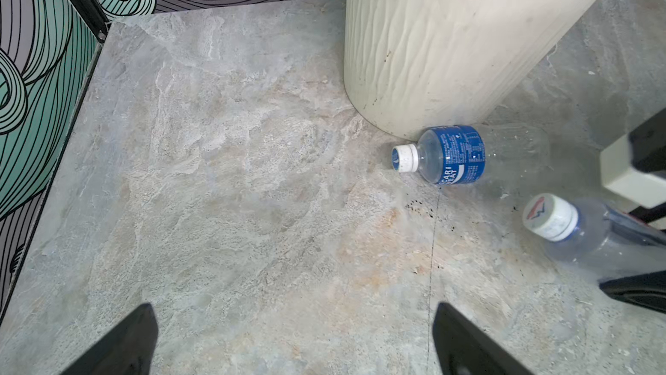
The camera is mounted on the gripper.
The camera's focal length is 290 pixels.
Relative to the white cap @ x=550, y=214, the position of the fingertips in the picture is lower.
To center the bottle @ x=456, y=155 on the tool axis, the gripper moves 0.18 meters to the right and 0.06 meters down.
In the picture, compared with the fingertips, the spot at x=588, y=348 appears lower.
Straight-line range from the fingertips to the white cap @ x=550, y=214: 0.24 meters.
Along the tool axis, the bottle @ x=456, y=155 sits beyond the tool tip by 0.21 meters.
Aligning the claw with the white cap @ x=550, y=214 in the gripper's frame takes 0.20 meters to the right and 0.05 meters down.
